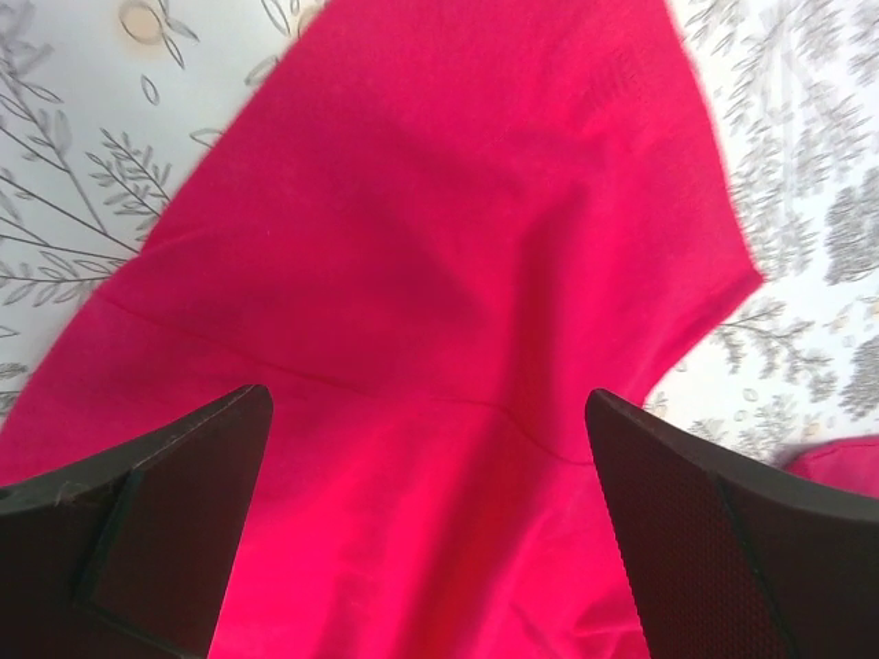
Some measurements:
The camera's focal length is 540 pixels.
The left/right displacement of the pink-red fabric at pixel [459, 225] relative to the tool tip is 11 millimeters right.
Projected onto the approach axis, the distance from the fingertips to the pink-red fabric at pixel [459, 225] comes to 56 millimeters.
